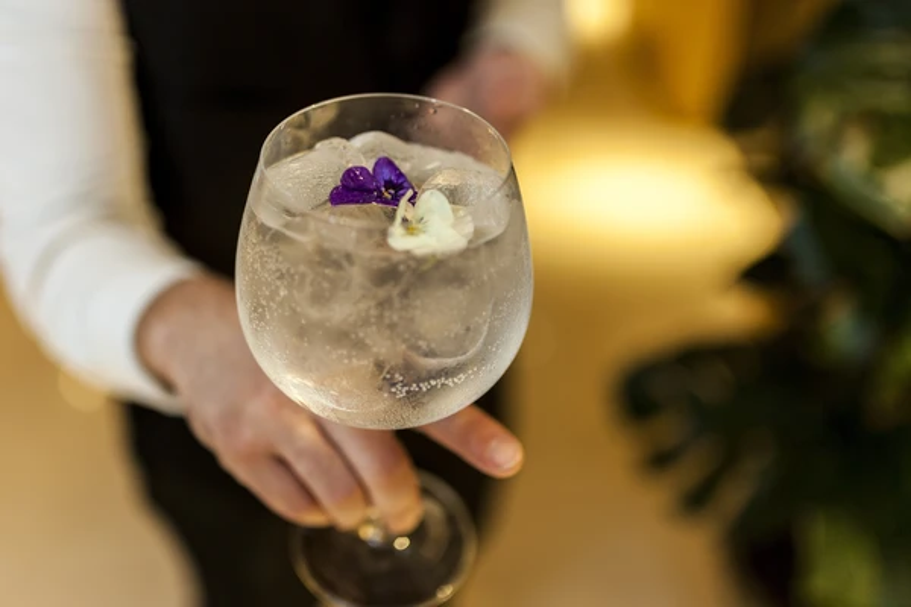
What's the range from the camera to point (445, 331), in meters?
approx. 0.534 m
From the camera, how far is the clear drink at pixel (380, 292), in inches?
approx. 20.5 in
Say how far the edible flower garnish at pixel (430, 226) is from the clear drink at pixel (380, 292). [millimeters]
approx. 28 mm
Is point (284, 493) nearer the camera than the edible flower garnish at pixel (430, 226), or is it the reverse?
the edible flower garnish at pixel (430, 226)
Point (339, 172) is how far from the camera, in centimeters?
approx. 56.5 cm
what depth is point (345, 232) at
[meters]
approx. 0.516 m
